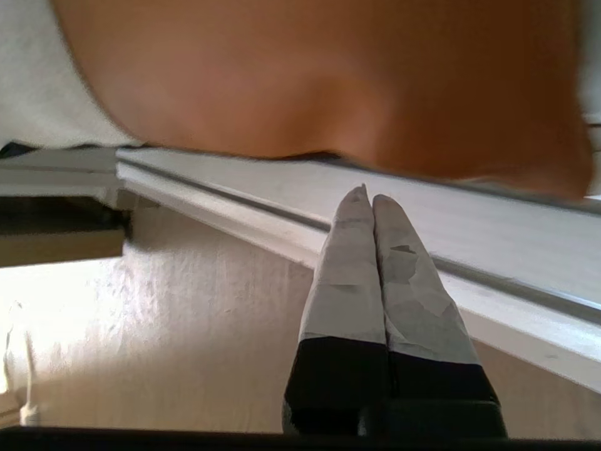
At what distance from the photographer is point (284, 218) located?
0.26 m

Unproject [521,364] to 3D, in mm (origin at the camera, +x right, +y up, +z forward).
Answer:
(122, -76, 211)

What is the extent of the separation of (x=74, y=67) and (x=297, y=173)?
0.12 meters

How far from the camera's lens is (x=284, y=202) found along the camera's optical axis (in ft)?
0.84

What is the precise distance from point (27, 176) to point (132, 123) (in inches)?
12.15

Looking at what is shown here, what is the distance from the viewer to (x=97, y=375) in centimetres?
79.9

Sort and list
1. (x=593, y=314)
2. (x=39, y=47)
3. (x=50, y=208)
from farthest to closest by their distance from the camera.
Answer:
(x=50, y=208) → (x=39, y=47) → (x=593, y=314)

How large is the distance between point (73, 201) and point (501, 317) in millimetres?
641

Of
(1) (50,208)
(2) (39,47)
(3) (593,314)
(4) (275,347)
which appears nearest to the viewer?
(3) (593,314)

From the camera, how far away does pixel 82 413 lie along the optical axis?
35.16 inches

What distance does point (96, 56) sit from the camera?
0.562 ft

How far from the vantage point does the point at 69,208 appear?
24.71 inches

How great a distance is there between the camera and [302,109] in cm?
12.7

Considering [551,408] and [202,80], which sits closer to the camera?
[202,80]

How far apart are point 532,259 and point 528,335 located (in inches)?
1.36

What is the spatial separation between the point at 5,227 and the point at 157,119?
0.48 meters

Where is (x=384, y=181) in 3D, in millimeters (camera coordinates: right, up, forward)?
(41, 22, 197)

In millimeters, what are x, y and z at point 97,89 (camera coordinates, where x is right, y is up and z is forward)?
(-90, 60, 185)

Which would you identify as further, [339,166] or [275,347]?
[275,347]

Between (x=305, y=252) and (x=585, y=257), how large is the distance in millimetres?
157

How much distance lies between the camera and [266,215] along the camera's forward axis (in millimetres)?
276

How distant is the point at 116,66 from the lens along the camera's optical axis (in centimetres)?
16.8

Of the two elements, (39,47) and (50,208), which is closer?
(39,47)
